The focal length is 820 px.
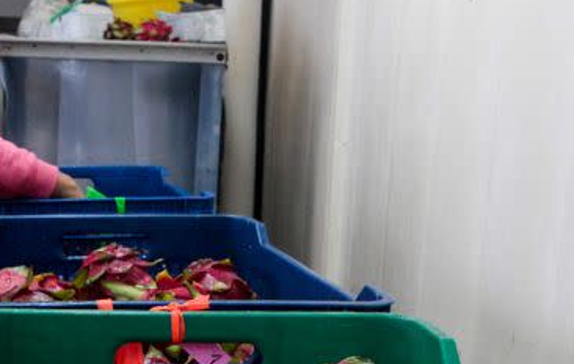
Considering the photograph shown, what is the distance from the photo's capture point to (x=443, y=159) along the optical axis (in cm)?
140

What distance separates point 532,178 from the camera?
1.08 meters

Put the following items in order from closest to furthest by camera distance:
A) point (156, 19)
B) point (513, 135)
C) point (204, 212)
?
point (513, 135) < point (204, 212) < point (156, 19)

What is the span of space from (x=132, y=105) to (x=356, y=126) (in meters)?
0.78

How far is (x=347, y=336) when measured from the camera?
89 cm

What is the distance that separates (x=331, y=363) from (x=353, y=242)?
1.06 metres

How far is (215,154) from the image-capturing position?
2.42 m

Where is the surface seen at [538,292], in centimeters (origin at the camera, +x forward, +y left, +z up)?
(104, -31, -14)

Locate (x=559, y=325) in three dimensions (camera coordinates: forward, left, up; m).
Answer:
(0.99, -0.32, -0.17)

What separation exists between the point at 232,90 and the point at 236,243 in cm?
128

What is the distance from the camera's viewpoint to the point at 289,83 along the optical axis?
2.76m

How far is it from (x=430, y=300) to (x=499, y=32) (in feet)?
1.57

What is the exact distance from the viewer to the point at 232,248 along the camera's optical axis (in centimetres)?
150

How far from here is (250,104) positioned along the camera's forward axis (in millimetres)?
2712

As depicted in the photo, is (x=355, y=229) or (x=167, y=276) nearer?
(x=167, y=276)

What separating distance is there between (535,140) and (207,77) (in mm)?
1473

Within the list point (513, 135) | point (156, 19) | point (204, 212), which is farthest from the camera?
point (156, 19)

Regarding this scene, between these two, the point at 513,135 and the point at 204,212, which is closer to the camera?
the point at 513,135

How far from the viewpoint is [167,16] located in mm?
2541

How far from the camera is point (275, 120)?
299cm

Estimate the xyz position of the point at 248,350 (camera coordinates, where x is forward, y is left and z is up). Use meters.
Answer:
(1.06, 0.05, -0.22)

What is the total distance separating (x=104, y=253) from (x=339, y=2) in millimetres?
1113

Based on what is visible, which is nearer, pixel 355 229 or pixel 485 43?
pixel 485 43
